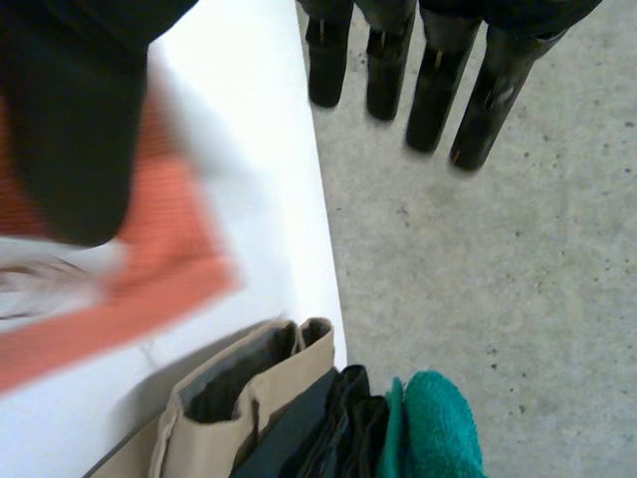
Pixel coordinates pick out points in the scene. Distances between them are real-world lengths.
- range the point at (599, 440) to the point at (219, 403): 58.0 cm.
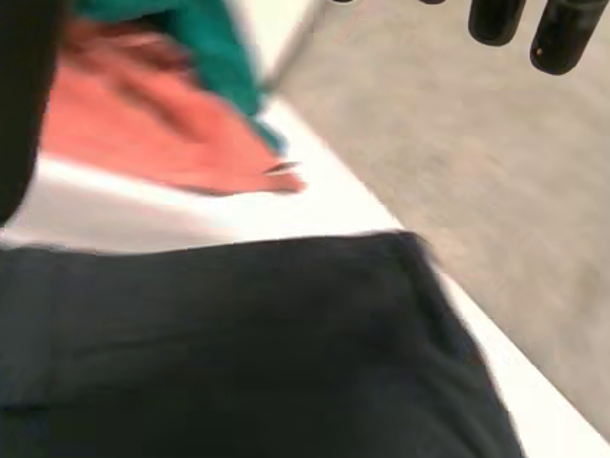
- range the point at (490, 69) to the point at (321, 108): 29.5 cm.
